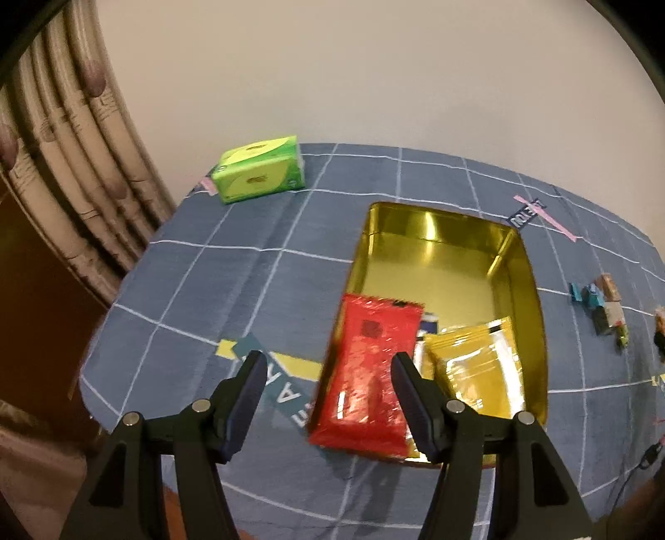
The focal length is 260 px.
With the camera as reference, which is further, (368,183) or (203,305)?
(368,183)

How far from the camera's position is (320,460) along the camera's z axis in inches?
6.54

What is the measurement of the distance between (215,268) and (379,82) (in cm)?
41.3

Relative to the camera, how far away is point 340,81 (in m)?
0.354

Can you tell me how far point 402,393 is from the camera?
0.307 ft

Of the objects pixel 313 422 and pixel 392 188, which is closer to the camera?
pixel 313 422

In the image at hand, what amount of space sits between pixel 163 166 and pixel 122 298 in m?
0.543

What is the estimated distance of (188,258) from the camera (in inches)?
12.28

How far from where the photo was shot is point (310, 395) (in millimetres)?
200

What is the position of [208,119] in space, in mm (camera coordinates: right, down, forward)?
(-284, -395, 463)

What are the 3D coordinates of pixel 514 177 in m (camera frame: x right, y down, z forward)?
(0.361, -0.211, 0.362)

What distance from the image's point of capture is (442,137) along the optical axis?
388mm

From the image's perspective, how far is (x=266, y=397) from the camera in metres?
0.200

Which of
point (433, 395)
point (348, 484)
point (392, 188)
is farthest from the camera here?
point (392, 188)

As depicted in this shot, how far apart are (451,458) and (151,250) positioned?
1.439 feet

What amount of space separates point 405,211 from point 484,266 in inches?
4.47

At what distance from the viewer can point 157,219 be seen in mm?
696
